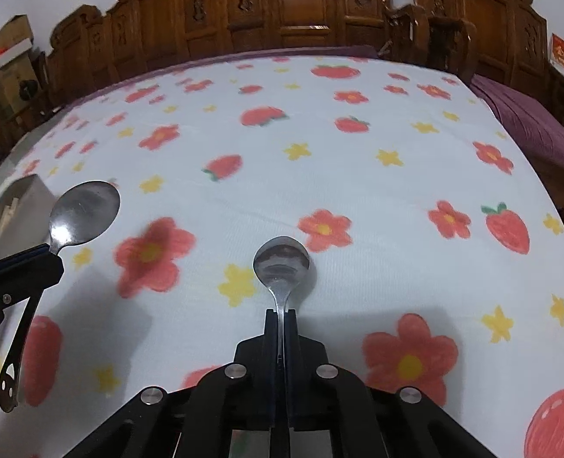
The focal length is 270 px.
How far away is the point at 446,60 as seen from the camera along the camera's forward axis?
1.722ft

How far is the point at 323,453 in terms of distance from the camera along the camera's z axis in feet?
0.293

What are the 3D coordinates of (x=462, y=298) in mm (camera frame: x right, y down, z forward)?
(109, 39, 130)

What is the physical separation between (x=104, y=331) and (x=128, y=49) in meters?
1.523

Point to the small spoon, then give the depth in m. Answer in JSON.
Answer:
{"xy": [282, 264], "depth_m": 0.139}

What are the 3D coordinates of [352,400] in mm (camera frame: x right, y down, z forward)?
(20, 47, 61)

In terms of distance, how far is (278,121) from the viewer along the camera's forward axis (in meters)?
0.270

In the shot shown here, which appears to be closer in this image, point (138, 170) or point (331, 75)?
point (138, 170)

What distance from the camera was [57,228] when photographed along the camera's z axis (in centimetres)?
10.9

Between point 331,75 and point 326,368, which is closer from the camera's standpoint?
point 326,368

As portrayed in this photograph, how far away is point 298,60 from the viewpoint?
0.438 m

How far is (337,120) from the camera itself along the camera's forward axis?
0.862 ft

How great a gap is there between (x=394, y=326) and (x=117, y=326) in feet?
0.544

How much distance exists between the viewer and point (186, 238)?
180 mm

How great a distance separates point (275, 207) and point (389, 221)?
3.14 inches

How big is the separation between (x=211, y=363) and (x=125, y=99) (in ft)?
1.848

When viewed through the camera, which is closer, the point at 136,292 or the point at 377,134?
the point at 136,292

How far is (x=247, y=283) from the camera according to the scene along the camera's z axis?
0.153 m
